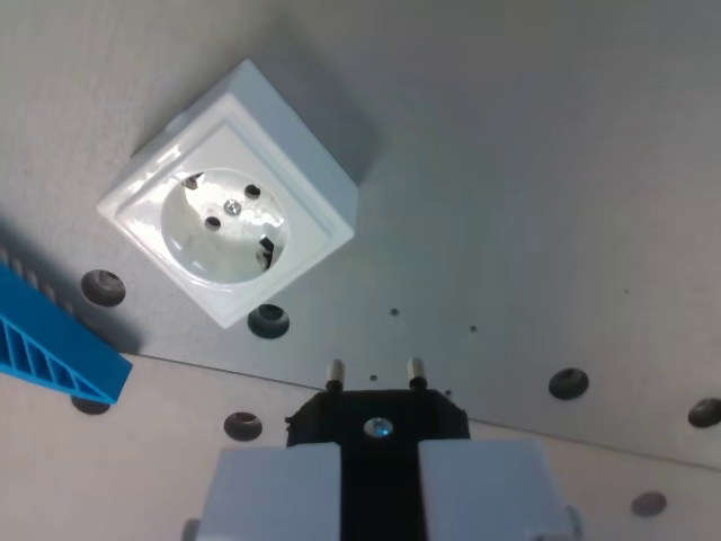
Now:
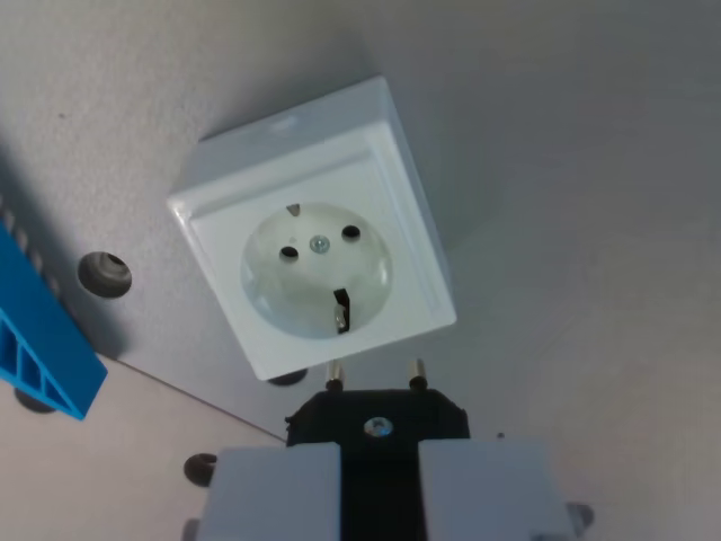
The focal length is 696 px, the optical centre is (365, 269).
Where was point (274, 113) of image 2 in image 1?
[177, 117]
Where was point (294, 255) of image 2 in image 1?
[218, 222]
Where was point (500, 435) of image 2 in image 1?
[471, 328]
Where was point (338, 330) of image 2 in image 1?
[262, 269]
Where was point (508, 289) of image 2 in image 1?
[423, 200]
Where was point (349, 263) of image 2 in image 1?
[261, 215]
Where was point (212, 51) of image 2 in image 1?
[112, 84]
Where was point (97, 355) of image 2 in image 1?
[121, 354]
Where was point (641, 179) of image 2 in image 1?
[494, 71]
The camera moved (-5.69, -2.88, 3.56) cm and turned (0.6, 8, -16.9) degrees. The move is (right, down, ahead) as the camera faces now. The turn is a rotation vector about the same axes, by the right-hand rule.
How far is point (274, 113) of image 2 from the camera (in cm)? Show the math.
Same point in image 1: (177, 117)
Lens distortion: small
Without the rotation = (177, 117) rotated by (-0.6, -8, 16.9) degrees = (125, 53)
Disparity in x = 125 - 274 = -149 px
Pixels from centre = 125 - 365 = -240 px
Depth = (focal length · move right - pixels from centre · move ahead) / disparity = (696 · (-5.69) - (-240) · 3.56) / (-149) = (-3960.24 - (-854.4)) / (-149) = -3105.84 / (-149) = 20.8 cm
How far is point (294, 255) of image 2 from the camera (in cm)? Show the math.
Same point in image 1: (218, 222)
Lens distortion: small
Without the rotation = (218, 222) rotated by (-0.6, -8, 16.9) degrees = (134, 171)
Disparity in x = 134 - 294 = -160 px
Pixels from centre = 134 - 365 = -231 px
Depth = (focal length · move right - pixels from centre · move ahead) / disparity = (696 · (-5.69) - (-231) · 3.56) / (-160) = (-3960.24 - (-822.36)) / (-160) = -3137.88 / (-160) = 19.6 cm
